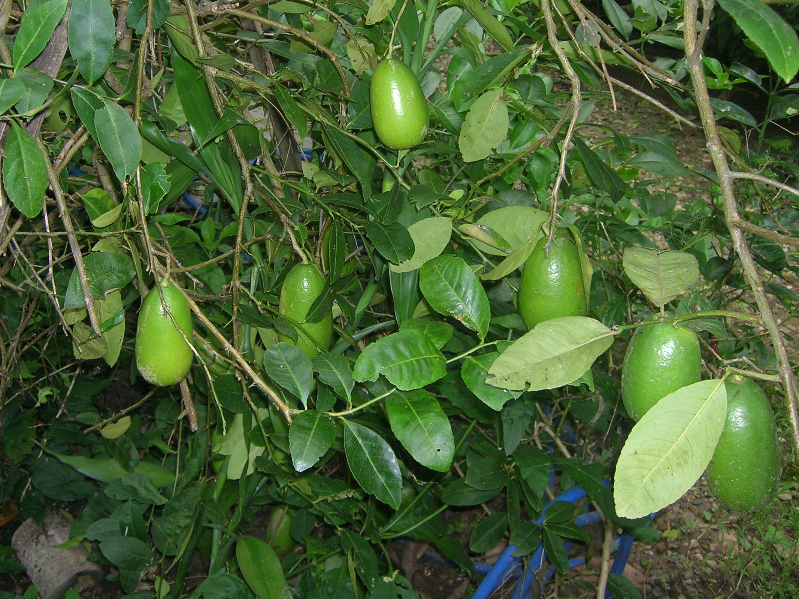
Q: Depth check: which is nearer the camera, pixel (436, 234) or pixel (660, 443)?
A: Pixel (660, 443) is nearer.
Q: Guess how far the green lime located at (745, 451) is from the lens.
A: It's roughly 493 mm from the lens.
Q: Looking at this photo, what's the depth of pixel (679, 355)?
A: Somewhere near 506 mm.
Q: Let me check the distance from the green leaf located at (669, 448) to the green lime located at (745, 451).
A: Around 72 mm, point to point.
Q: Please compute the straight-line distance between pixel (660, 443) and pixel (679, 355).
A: Close to 72 mm.
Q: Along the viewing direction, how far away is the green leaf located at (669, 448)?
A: Depth: 451 mm.
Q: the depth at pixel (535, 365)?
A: About 513 mm from the camera.
